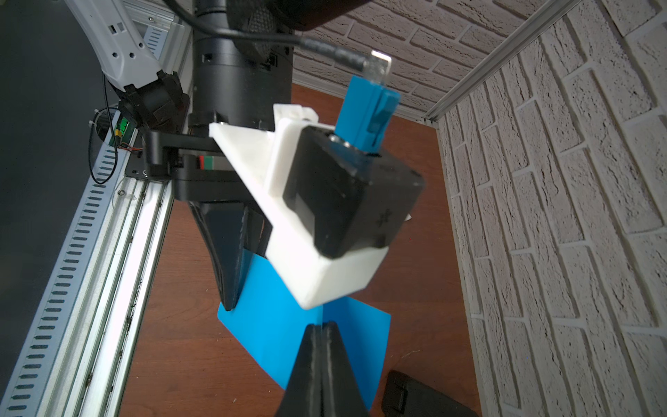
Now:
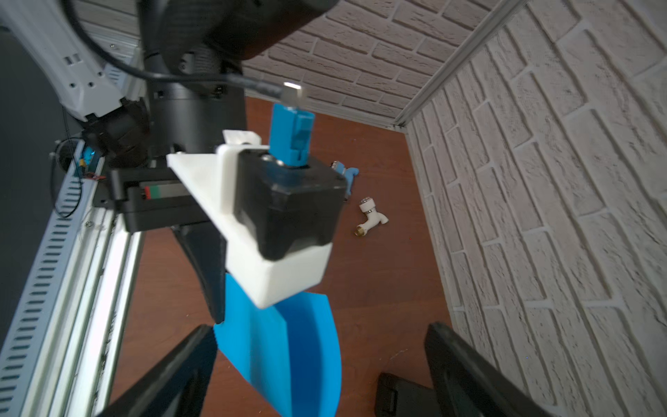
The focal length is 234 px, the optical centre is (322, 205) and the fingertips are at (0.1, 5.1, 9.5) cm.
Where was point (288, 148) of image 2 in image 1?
[363, 130]
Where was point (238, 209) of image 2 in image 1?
[292, 194]
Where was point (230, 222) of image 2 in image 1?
[279, 207]
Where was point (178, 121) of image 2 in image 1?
[222, 89]
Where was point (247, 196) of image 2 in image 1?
[309, 180]
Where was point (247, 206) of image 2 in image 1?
[305, 191]
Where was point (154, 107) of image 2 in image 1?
[199, 71]
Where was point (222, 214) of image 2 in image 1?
[271, 196]
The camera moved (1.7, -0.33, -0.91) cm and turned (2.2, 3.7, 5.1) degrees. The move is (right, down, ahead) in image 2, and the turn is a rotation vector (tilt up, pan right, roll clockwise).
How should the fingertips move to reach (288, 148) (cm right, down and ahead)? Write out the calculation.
Match in image 1: (363, 130)
Lens distortion: small
Without the rotation = (363, 130) rotated by (-2.2, -3.7, -5.1) degrees = (341, 138)
Shift in x = 341 - 288 = 53 px
Pixels from centre = 341 - 322 = 19 px
Depth = (focal length * move right - pixels from centre * move ahead) / shift = (234 * 1.7 - 19 * (-0.91)) / 53 = (397.8 - (-17.29)) / 53 = 415.09 / 53 = 7.8 cm
Right of the camera = (x - centre x) * depth / focal length = (288 - 322) * 7.8 / 234 = -1.1 cm
Down from the camera = (y - centre y) * depth / focal length = (148 - 205) * 7.8 / 234 = -1.9 cm
Offset = (right, down, depth) - fingertips = (-1.1, -1.9, 7.8) - (0.1, 5.1, 9.5) = (-1.2, -7.0, -1.7) cm
Between the fingers? no
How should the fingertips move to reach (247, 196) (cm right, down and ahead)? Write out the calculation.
Match in image 1: (309, 180)
Lens distortion: small
Without the rotation = (309, 180) rotated by (-2.2, -3.7, -5.1) degrees = (292, 191)
Shift in x = 292 - 247 = 45 px
Pixels from centre = 292 - 322 = -30 px
Depth = (focal length * move right - pixels from centre * move ahead) / shift = (234 * 1.7 - (-30) * (-0.91)) / 45 = (397.8 - 27.3) / 45 = 370.5 / 45 = 8.2 cm
Right of the camera = (x - centre x) * depth / focal length = (247 - 322) * 8.2 / 234 = -2.6 cm
Down from the camera = (y - centre y) * depth / focal length = (196 - 205) * 8.2 / 234 = -0.3 cm
Offset = (right, down, depth) - fingertips = (-2.6, -0.3, 8.2) - (0.1, 5.1, 9.5) = (-2.7, -5.4, -1.3) cm
Between the fingers? no
